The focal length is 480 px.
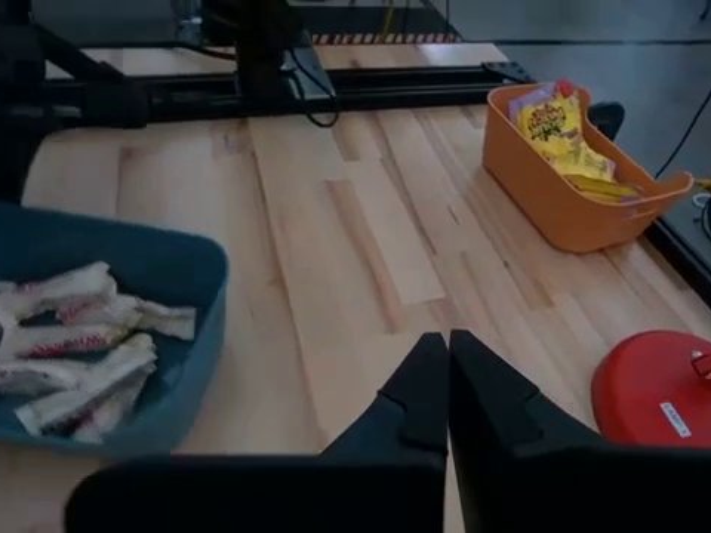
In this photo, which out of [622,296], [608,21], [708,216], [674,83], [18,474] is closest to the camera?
[18,474]

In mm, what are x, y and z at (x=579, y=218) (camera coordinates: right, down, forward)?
(207, -44, 430)

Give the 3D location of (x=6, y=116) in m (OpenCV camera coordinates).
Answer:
(-0.227, -0.098, 0.327)

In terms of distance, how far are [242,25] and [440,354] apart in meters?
0.52

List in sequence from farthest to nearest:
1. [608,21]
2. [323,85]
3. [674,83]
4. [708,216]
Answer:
[608,21] → [674,83] → [708,216] → [323,85]

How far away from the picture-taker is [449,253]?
1.512ft

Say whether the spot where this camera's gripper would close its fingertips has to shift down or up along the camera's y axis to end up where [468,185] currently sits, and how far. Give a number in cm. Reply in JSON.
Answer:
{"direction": "up", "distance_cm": 11.0}

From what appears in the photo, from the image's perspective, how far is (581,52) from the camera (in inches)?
114.45

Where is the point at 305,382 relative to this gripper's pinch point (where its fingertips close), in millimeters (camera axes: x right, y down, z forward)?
(-54, 67, 251)

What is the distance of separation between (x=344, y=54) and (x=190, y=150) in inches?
12.14

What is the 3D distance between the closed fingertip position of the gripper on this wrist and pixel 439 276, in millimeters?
338

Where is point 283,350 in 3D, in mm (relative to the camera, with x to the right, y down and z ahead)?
(-55, 65, 376)

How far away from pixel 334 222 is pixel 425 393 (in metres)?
0.41

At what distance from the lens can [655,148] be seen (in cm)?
223.3

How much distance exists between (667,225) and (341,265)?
1.145ft

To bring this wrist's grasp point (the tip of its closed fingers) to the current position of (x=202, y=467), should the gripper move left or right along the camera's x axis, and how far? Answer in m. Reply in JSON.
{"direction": "left", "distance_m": 0.029}

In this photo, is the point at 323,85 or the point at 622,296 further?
the point at 323,85

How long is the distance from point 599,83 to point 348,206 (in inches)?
108.34

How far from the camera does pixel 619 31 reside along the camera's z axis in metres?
3.20

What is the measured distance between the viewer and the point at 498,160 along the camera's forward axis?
0.52 meters

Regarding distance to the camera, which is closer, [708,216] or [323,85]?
[323,85]

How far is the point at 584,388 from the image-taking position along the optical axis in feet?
1.22

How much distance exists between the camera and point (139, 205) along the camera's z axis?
470 mm

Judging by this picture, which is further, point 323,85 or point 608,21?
point 608,21

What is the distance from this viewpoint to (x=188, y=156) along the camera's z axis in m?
0.53

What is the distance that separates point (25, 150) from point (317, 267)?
229 mm

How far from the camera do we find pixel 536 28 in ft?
10.15
